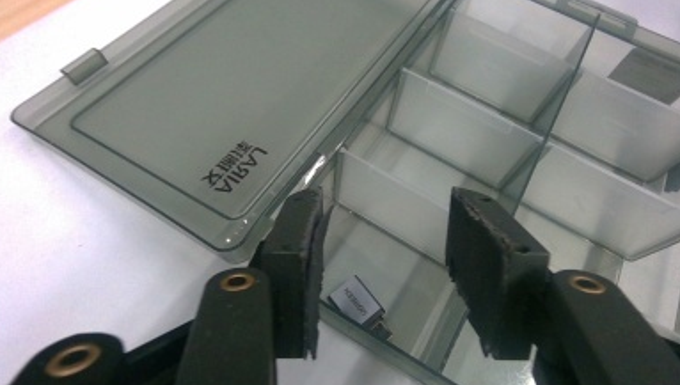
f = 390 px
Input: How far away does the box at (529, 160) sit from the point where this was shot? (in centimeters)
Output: The box at (529, 160) sits 14.9 centimeters from the camera.
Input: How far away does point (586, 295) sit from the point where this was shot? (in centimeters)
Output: Point (586, 295) sits 6.2 centimeters from the camera.
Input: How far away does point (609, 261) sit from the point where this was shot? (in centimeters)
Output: Point (609, 261) sits 16.4 centimeters from the camera.
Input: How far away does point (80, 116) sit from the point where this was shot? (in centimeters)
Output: Point (80, 116) sits 18.2 centimeters from the camera.
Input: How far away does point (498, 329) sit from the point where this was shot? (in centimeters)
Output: Point (498, 329) sits 7.5 centimeters from the camera.
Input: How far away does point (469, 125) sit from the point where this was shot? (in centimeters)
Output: Point (469, 125) sits 15.7 centimeters from the camera.
